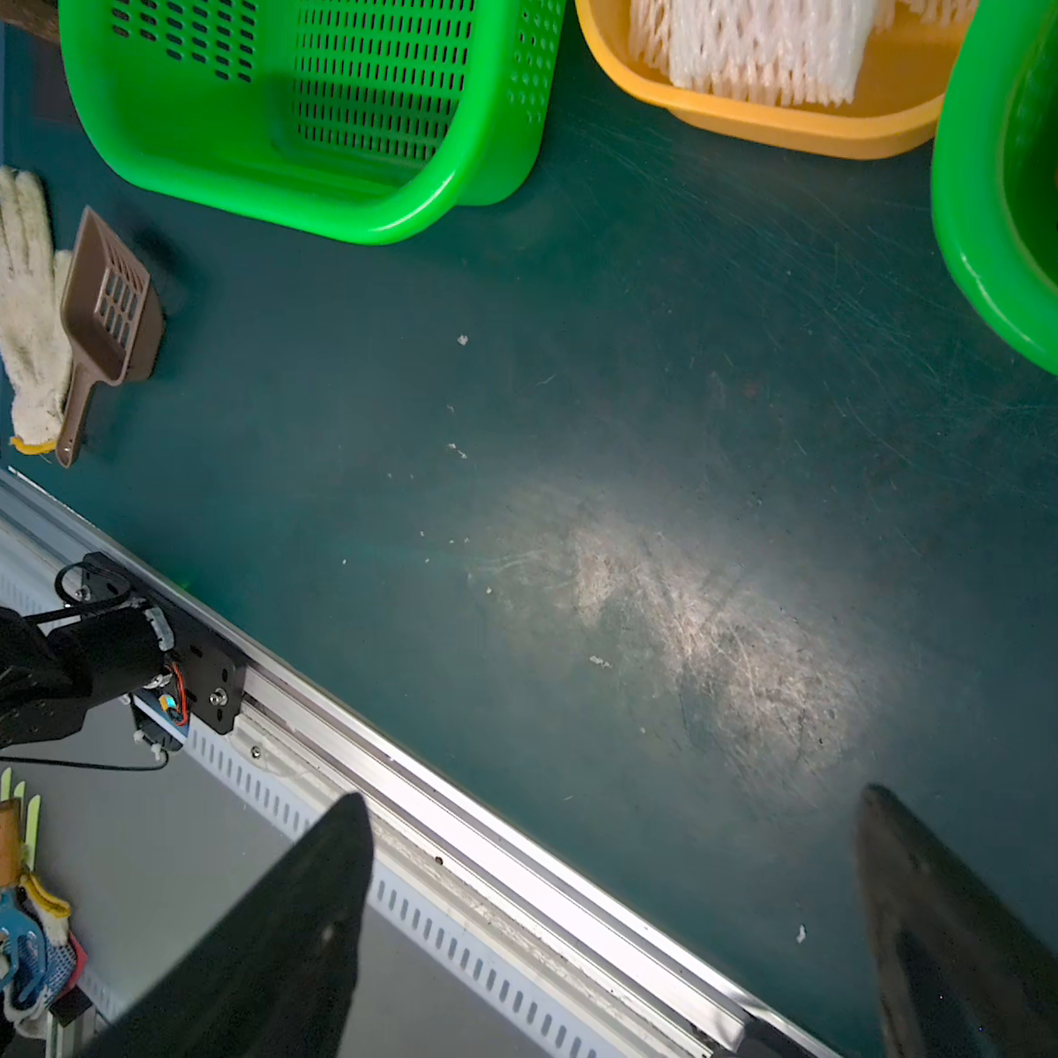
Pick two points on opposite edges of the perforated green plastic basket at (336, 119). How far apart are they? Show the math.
True span ≈ 24.2 cm
Edges: (82, 121), (542, 121)
Span in pixels = 542 − 82 = 460 px
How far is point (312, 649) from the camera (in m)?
0.437
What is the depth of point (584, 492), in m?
0.330
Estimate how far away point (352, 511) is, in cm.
40.2
